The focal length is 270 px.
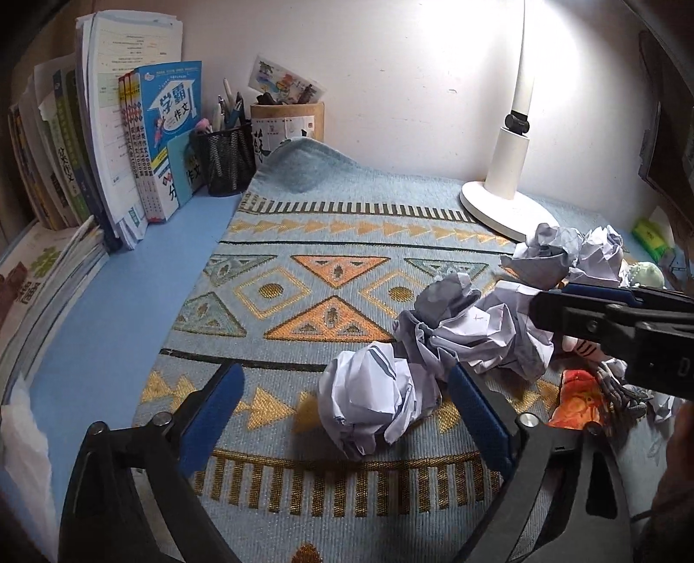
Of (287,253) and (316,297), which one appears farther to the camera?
(287,253)

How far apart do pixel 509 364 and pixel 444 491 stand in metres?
0.084

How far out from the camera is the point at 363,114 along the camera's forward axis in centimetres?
32.2

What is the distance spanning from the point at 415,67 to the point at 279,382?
40.6 cm

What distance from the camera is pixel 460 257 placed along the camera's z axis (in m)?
0.240

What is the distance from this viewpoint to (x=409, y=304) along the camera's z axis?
0.195 m

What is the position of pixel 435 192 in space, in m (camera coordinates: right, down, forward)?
(0.130, -0.137, 0.346)

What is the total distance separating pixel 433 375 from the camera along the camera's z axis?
0.119 m

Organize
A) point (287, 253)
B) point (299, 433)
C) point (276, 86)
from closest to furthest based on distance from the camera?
point (299, 433) → point (287, 253) → point (276, 86)

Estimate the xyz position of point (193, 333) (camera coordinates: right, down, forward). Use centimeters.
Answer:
(-10.8, 3.2, 16.9)

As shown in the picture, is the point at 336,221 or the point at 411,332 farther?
the point at 336,221

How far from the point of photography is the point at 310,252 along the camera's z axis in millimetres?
237

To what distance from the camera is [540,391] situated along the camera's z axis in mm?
137

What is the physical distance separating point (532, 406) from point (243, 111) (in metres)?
0.443

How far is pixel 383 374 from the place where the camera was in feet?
0.335

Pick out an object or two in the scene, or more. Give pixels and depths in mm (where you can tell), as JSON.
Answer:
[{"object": "blue desk", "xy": [109, 312]}, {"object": "patterned blue mat", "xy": [330, 225], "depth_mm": 269}]

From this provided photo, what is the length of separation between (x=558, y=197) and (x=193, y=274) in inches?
23.39

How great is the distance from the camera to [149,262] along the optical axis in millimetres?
228
